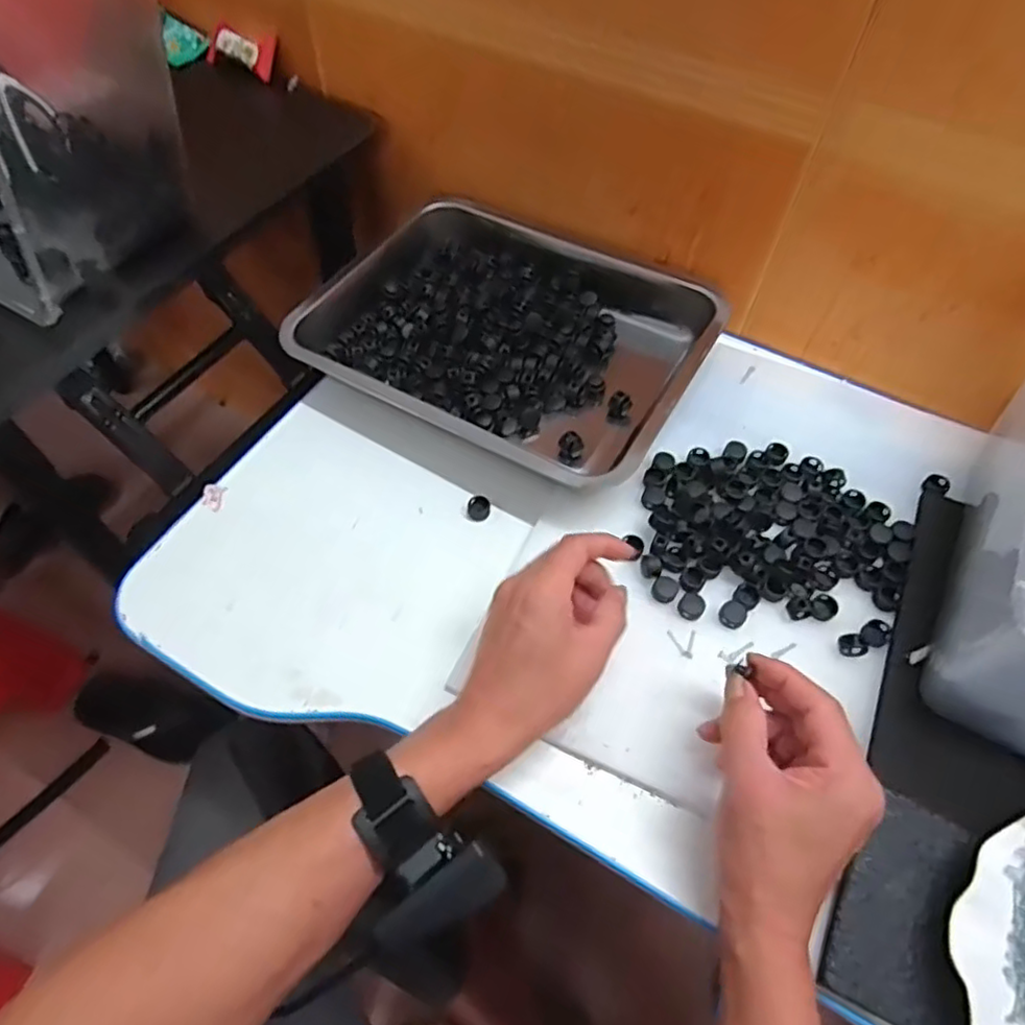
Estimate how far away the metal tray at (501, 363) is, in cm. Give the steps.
Endpoints: (337, 273), (665, 422)
Real size ≈ 30.6 cm
Size in the image = sqrt((665 - 337)^2 + (422 - 273)^2) = 360 px
Focal length ≈ 670 px
Depth = focal length * real size / size in the image = 670 * 30.6 / 360 = 57.0 cm
